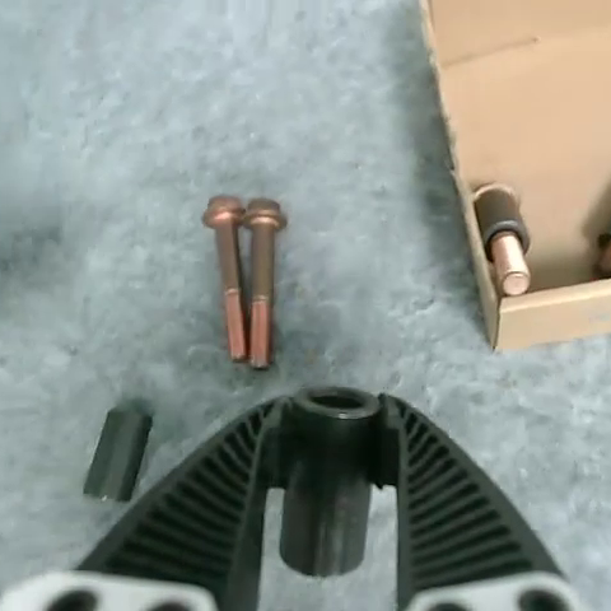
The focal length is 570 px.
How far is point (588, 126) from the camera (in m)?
0.254
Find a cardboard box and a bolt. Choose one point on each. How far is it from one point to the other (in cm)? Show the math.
Cardboard box: at (558, 88), depth ~ 26.3 cm
Bolt: at (264, 219), depth ~ 25.6 cm
Gap in the image plane ~ 14.6 cm
Depth gap = 26.3 - 25.6 = 0.7 cm
Distance = sqrt(gap in the image plane**2 + depth gap**2) = sqrt(14.6**2 + 0.7**2) = 14.6 cm
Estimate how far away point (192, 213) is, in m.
0.279
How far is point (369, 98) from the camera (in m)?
0.284
